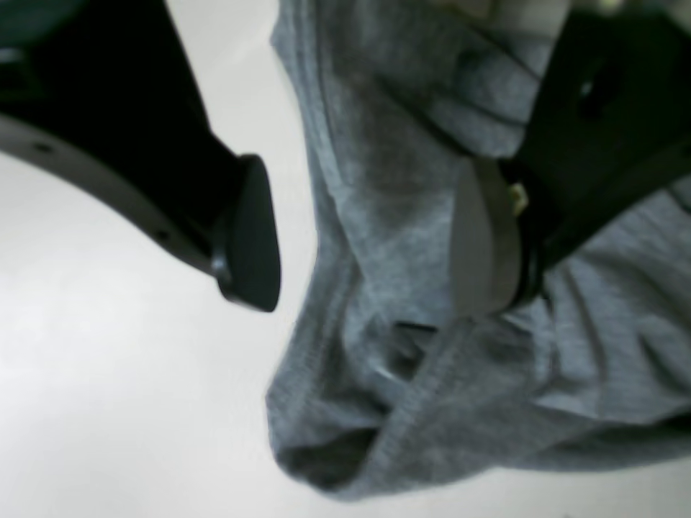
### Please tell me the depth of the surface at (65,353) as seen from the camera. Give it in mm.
214 millimetres

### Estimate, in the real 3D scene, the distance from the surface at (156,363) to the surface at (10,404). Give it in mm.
80 millimetres

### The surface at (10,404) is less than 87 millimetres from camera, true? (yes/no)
no

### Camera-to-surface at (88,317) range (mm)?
213 millimetres

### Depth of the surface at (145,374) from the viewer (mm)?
215 millimetres

